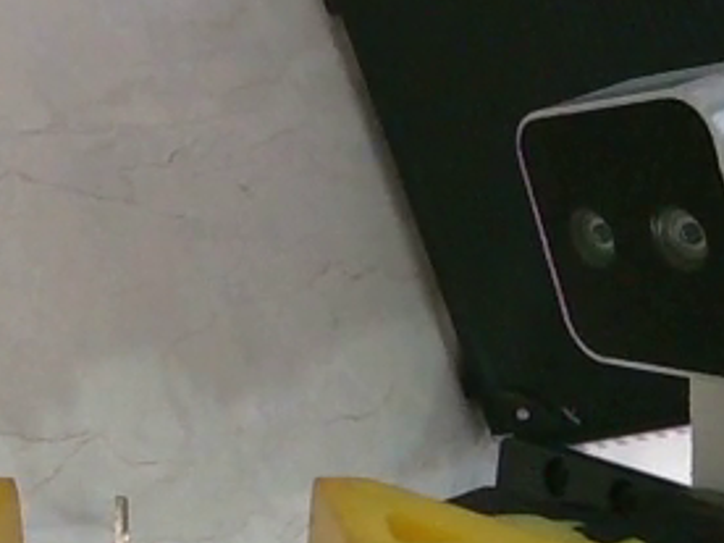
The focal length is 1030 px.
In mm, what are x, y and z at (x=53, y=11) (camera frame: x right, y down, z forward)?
(-110, -93, 351)

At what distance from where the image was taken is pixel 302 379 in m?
0.44

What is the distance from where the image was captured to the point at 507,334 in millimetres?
567

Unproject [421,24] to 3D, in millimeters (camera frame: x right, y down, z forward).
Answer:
(30, -129, 545)

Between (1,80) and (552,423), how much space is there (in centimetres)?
35.7

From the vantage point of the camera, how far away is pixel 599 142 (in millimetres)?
161

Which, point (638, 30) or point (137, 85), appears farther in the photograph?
point (638, 30)

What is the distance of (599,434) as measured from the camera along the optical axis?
0.56 metres

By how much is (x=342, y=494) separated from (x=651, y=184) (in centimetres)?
8.5

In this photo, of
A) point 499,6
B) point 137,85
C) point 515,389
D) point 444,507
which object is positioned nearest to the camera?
point 444,507

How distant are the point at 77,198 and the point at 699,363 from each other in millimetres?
229

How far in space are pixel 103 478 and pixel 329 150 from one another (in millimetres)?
251

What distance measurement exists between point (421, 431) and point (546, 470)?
1.110ft

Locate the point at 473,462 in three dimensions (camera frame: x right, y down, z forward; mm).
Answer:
(55, 98, 573)

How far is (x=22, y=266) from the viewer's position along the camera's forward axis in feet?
1.00

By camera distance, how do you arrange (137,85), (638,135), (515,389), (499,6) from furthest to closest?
1. (515,389)
2. (499,6)
3. (137,85)
4. (638,135)

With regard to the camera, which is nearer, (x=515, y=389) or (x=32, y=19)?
(x=32, y=19)

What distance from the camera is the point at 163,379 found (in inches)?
13.95

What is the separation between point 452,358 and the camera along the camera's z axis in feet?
1.93

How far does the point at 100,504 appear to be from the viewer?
31.2cm

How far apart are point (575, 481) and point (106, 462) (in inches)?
6.96

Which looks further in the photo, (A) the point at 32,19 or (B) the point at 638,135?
(A) the point at 32,19

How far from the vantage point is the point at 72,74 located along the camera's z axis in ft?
1.15
